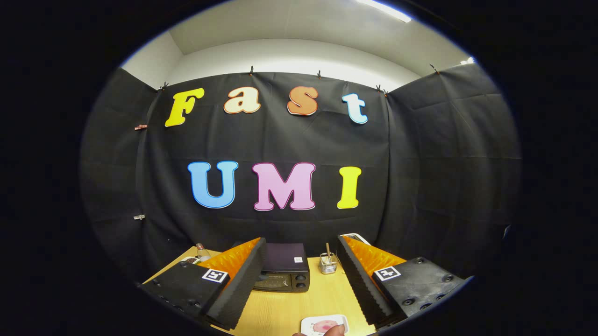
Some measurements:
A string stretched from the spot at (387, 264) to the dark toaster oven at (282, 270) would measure 543 millimetres.
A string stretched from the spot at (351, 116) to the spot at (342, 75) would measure 483 millimetres.
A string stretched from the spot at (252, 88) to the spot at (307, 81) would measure 387 millimetres.
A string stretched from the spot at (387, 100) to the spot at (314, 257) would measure 1539 millimetres.
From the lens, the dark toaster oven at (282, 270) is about 449 millimetres away.
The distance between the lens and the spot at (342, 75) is 972 millimetres.
